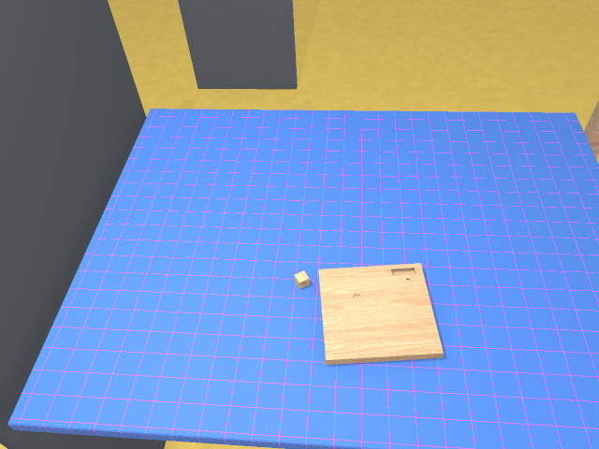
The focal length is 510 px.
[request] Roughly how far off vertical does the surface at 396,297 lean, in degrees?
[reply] ~90 deg
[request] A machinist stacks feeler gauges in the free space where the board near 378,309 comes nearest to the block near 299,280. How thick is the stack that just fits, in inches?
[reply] ~0.8 inches
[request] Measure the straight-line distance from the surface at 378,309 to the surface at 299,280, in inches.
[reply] ~6.5 inches
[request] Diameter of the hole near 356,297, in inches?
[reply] ~0.6 inches
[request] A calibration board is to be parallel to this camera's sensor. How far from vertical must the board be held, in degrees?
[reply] ~48 deg
